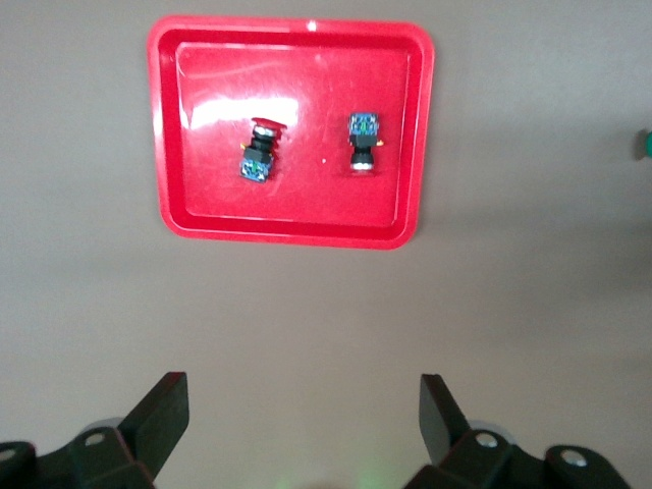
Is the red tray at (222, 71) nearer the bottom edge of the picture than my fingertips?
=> no
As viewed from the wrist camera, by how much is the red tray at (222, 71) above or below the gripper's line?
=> up by 0.252 m
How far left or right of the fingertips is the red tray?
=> left by 0.122 m
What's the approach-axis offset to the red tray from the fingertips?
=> roughly 0.345 m
